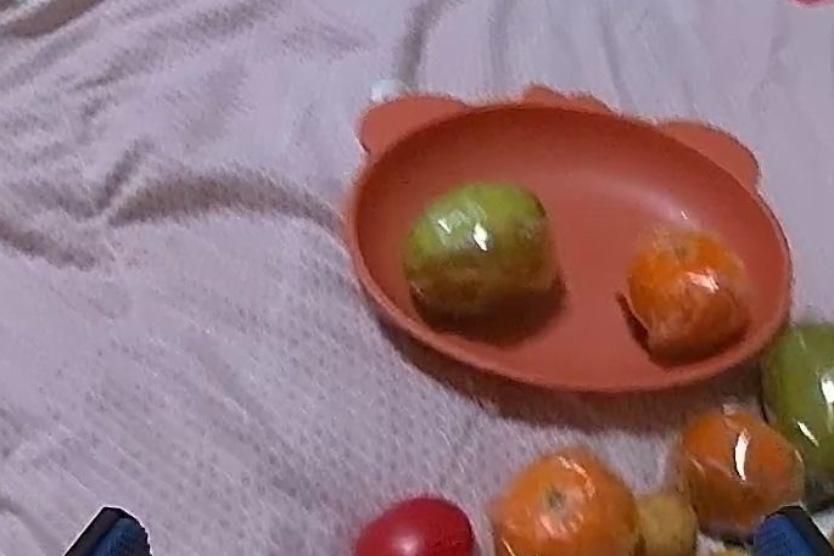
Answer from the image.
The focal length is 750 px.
To drag a cursor across this photo from the orange at pixel column 565, row 517 to the red fruit at pixel column 417, row 550, which way would you move the mouse, left or right?

Left.

Passing an item from the spot of the orange at pixel column 565, row 517 to the spot of the red fruit at pixel column 417, row 550, which image direction does it move: right or left?

Left.

